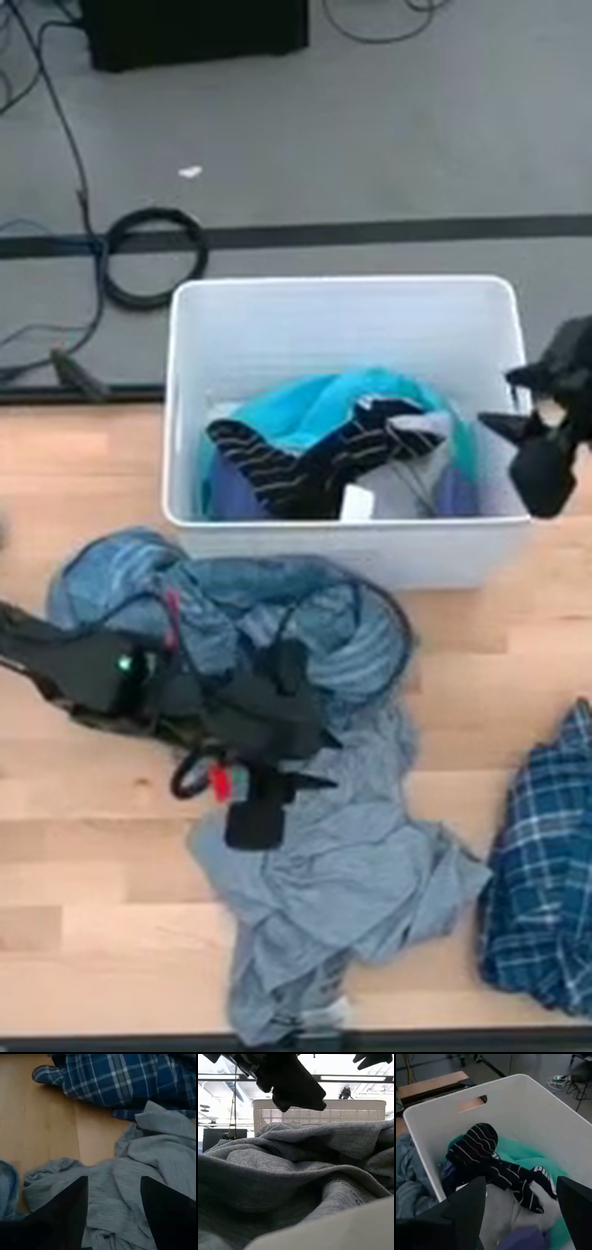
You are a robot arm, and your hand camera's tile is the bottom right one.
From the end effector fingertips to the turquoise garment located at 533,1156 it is 37.0 cm.
